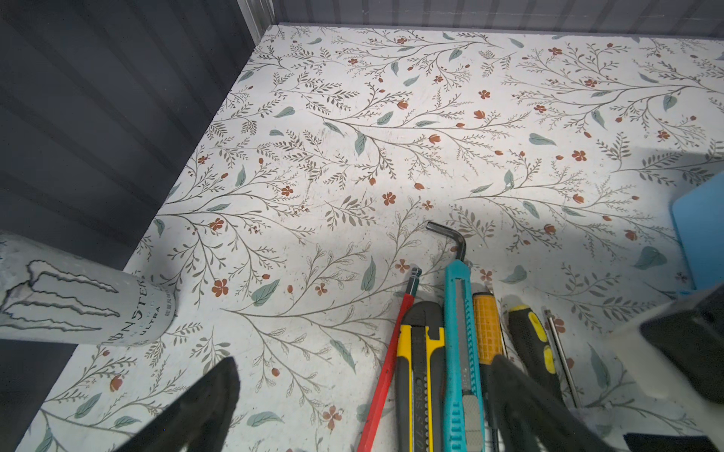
- Given the gripper's current pointing direction, how far ahead of the fingertips is the yellow utility knife at (419, 371)? A rough figure will do.
- About 7 centimeters along the axis.
- How far must the jaws travel forward to reach the level of the energy drink can at (78, 301)? A rough figure will do.
- Looks like 8 centimeters.
- Camera view: the yellow utility knife at (419, 371) left or right of the gripper?
- Pretty sure it's right.
- From the wrist camera view, how far is the black hex key at (451, 234) from the fingertips? A rough figure will do.
- 21 centimeters away.
- In which direction and by how much should the end effector translate sideways to align with the orange-handled screwdriver at (488, 328)? A rough figure will do.
- About 11 centimeters to the right.
- how much to nudge the hand left or right for the teal utility knife at (459, 332)
A rough figure will do.
- I'd say 9 centimeters to the right.
- What distance lies between the red hex key at (388, 364) and the tips of the gripper? A rough figure will do.
- I'd put it at 15 centimeters.
